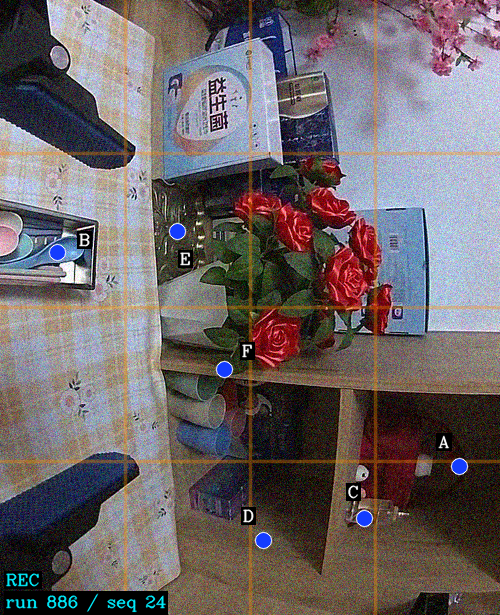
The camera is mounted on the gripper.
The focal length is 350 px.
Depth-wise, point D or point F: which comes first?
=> point F
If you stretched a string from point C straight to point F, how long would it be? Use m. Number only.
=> 0.404
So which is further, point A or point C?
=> point A
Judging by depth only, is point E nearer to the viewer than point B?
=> no
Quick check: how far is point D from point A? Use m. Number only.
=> 0.503
